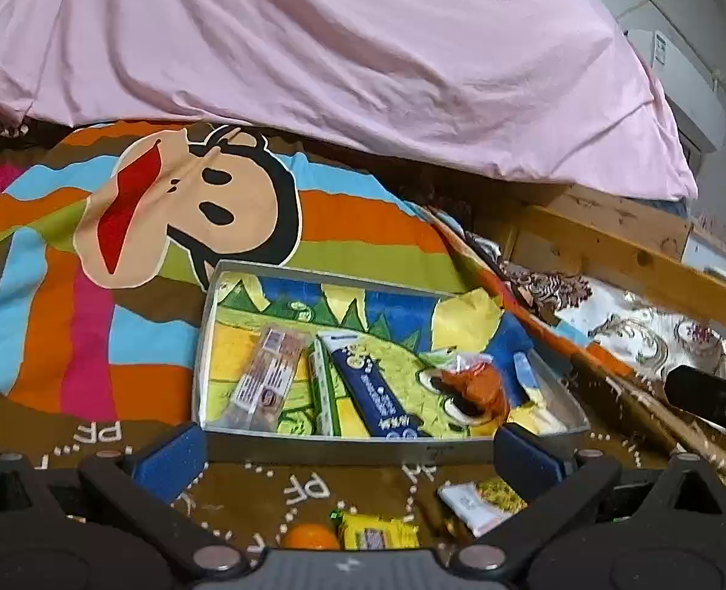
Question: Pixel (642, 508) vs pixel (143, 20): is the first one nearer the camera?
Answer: yes

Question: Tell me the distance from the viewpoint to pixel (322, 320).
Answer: approx. 49.6 cm

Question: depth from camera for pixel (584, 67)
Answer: approx. 74.4 cm

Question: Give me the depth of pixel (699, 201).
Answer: approx. 185.7 cm

